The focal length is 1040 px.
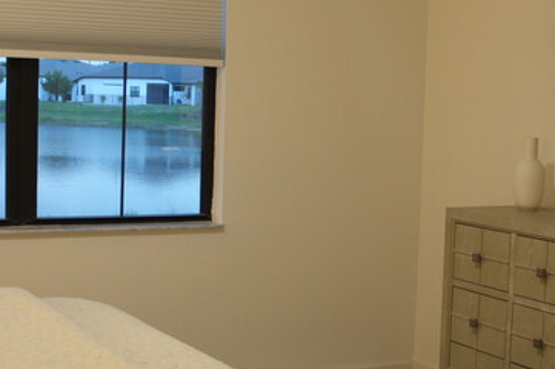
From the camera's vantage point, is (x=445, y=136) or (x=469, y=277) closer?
(x=469, y=277)

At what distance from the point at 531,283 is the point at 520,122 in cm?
97

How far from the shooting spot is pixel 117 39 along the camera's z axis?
14.4ft

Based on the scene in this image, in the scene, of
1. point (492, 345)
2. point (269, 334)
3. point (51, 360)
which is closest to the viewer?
point (51, 360)

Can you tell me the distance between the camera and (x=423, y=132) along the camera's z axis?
5.07 metres

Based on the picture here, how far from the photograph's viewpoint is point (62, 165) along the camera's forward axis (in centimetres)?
441

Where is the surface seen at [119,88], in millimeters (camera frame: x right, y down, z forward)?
(-683, -414, 4492)

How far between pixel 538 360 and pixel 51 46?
7.41 ft

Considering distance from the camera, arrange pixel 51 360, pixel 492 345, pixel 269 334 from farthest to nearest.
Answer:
pixel 269 334, pixel 492 345, pixel 51 360

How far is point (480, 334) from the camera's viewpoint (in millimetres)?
4026

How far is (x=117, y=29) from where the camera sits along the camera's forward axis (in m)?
4.37

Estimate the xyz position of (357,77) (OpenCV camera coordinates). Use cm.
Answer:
(37, -50, 490)

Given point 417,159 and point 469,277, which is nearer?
point 469,277

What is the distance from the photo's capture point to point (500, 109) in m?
4.61

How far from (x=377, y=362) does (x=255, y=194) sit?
1.07m

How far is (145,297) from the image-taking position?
14.8ft

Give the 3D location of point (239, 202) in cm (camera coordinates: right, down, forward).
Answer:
(-17, 8, 467)

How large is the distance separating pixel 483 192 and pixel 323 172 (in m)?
0.73

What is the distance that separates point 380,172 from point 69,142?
1496mm

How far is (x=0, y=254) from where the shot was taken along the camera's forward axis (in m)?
4.21

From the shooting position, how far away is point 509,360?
3.88 meters

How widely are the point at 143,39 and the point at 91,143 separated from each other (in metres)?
0.50

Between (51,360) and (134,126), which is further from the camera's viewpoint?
(134,126)
